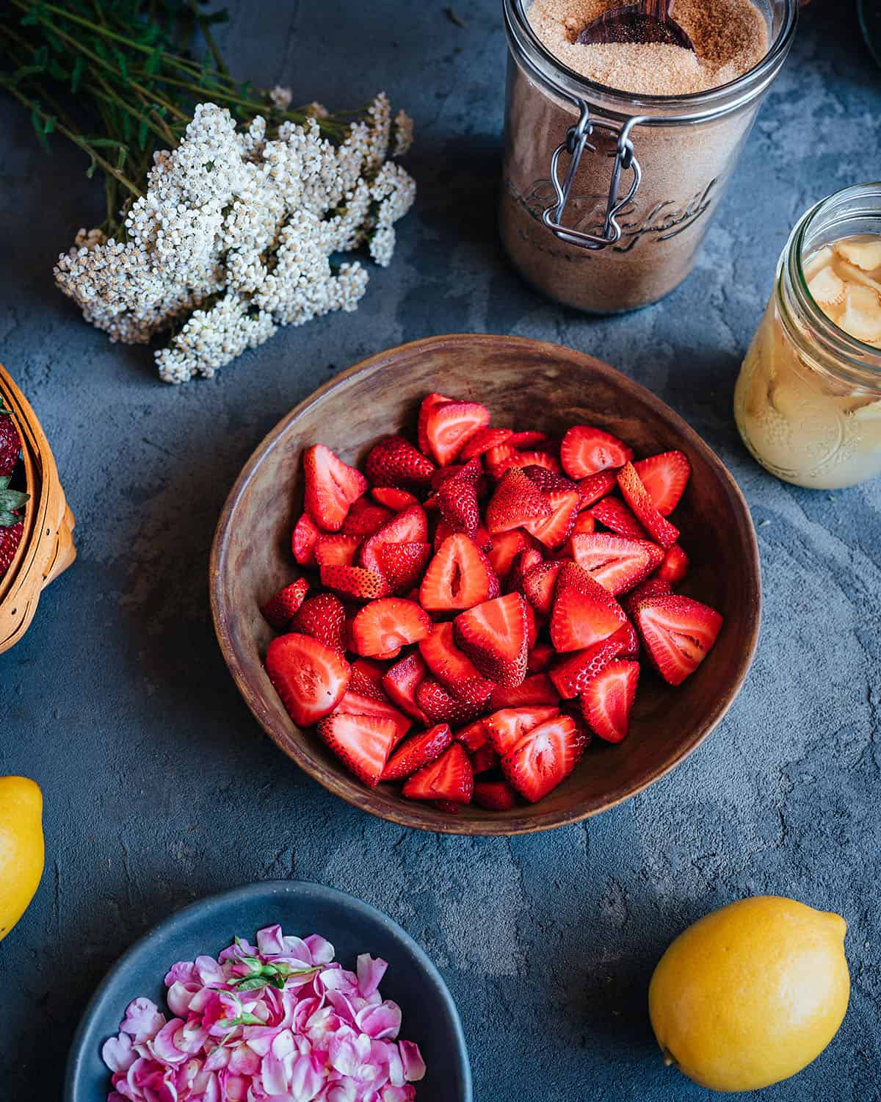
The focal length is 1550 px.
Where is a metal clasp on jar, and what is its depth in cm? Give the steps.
Position in the image: (614, 185)
Endpoints: (578, 246), (606, 119)
Size in the image = sqrt((606 - 578)^2 + (246 - 119)^2) = 130 px
Actual size: about 4.8 cm
Depth = focal length * actual size / size in the image = 1550 * 4.8 / 130 = 57.2 cm
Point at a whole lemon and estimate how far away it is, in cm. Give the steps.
Position in the image: (750, 993)
Endpoints: (666, 1059), (843, 920)
Size in the image = sqrt((843 - 666)^2 + (1059 - 920)^2) = 225 px
Actual size: about 7.8 cm
Depth = focal length * actual size / size in the image = 1550 * 7.8 / 225 = 53.7 cm
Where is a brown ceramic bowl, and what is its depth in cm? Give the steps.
Position in the image: (519, 405)
Endpoints: (241, 475), (752, 638)
Size in the image = sqrt((752 - 241)^2 + (638 - 475)^2) = 536 px
Actual size: about 20.8 cm
Depth = focal length * actual size / size in the image = 1550 * 20.8 / 536 = 60.1 cm
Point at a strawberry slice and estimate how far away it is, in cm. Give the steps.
Position in the image: (544, 757)
Endpoints: (515, 788), (576, 723)
Size in the image = sqrt((576 - 515)^2 + (788 - 723)^2) = 89 px
Actual size: about 3.3 cm
Depth = focal length * actual size / size in the image = 1550 * 3.3 / 89 = 57.5 cm
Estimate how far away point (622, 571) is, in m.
0.598
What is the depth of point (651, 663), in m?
0.593
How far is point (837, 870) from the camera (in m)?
0.607
